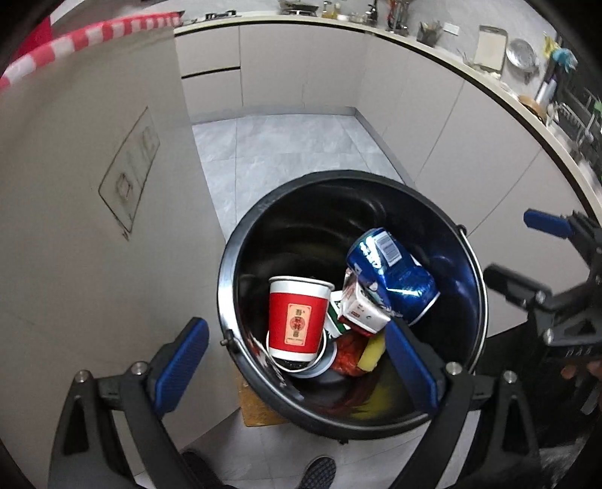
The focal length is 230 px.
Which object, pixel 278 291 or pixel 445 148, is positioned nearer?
pixel 278 291

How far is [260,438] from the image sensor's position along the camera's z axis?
1.959 feet

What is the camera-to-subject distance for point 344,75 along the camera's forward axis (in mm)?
1249

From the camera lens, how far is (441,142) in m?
0.802

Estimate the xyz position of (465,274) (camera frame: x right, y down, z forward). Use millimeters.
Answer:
(177, 18, 188)

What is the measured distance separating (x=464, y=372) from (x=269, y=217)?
0.605 ft

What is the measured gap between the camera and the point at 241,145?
4.206 feet

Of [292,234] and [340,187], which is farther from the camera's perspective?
[292,234]

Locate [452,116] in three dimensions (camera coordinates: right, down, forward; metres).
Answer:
(0.688, -0.607, 0.677)

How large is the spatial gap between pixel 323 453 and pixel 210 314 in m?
0.623

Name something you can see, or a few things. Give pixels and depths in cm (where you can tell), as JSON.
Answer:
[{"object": "black round trash bin", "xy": [233, 263], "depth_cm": 16.9}, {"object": "shoe", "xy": [320, 470]}, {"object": "red paper cup", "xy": [297, 323], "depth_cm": 21.5}, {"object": "crushed blue can", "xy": [398, 271], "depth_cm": 22.9}, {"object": "white carton", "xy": [361, 308], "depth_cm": 23.4}, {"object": "beige island panel", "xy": [94, 225]}]

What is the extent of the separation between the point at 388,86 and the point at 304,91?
617mm

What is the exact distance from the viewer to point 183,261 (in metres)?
0.403

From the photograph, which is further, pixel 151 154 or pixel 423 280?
pixel 151 154

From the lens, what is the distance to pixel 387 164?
1.290 meters

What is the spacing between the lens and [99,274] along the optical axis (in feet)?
0.504

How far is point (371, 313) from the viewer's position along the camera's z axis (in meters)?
0.232

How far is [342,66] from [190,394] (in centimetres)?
186.5
